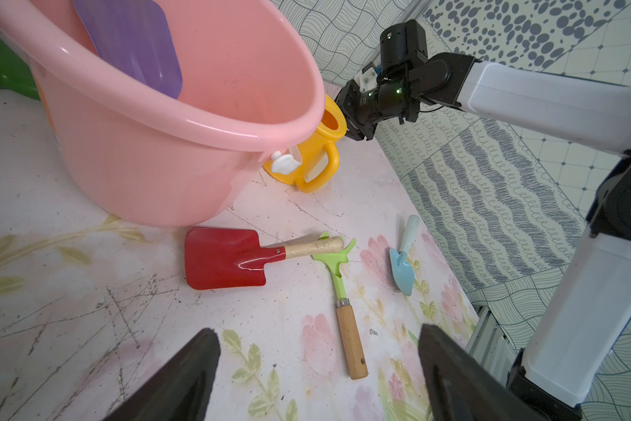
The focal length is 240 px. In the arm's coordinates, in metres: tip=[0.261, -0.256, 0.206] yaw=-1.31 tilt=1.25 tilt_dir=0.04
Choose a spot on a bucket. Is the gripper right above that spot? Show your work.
Bucket: pixel (162, 157)
Where the gripper would land: (205, 386)
Gap right in the picture ~ -0.088 m
Gap up in the picture ~ 0.095 m
Picture right, in the arm's axes = (cos(yaw), sin(yaw)) = (cos(-1.31), sin(-1.31)) = (0.258, -0.966)
Picture up, in the arm's axes = (-sin(yaw), cos(yaw)) = (0.966, 0.258)
Move = gap right * picture right + gap up * picture up = -0.088 * (0.258, -0.966) + 0.095 * (0.966, 0.258) = (0.069, 0.110) m
Target = tip + move = (0.261, -0.256) + (0.069, 0.110) = (0.330, -0.146) m
Distance to move = sqrt(0.069**2 + 0.110**2) = 0.130 m
Lined up (within 0.02 m)? 0.130 >= 0.02, so no
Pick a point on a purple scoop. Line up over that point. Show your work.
Purple scoop: pixel (127, 25)
Where the gripper would land: (205, 386)
Gap right in the picture ~ -0.167 m
Gap up in the picture ~ 0.228 m
Picture right, in the arm's axes = (cos(yaw), sin(yaw)) = (cos(-1.31), sin(-1.31)) = (0.258, -0.966)
Picture up, in the arm's axes = (-sin(yaw), cos(yaw)) = (0.966, 0.258)
Move = gap right * picture right + gap up * picture up = -0.167 * (0.258, -0.966) + 0.228 * (0.966, 0.258) = (0.177, 0.220) m
Target = tip + move = (0.261, -0.256) + (0.177, 0.220) = (0.438, -0.036) m
Distance to move = sqrt(0.177**2 + 0.220**2) = 0.282 m
Lined up before moving (within 0.02 m)? 0.282 >= 0.02, so no
